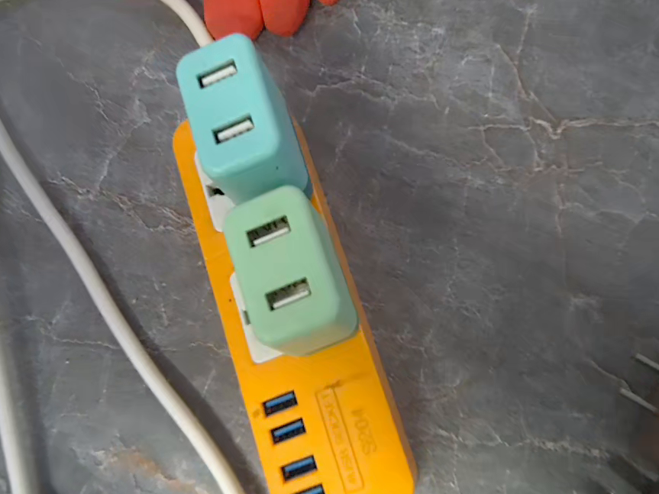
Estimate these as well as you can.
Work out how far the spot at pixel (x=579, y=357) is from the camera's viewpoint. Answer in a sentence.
Looking through the camera, the spot at pixel (x=579, y=357) is about 19.4 cm away.
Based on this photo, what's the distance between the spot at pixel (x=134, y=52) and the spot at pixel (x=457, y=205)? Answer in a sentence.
A straight line from the spot at pixel (x=134, y=52) to the spot at pixel (x=457, y=205) would be 17.3 cm long.
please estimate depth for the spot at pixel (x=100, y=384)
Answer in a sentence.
In this image, the depth of the spot at pixel (x=100, y=384) is roughly 22.8 cm.
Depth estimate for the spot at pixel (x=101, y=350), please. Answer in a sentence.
In camera coordinates, the spot at pixel (x=101, y=350) has a depth of 23.1 cm.
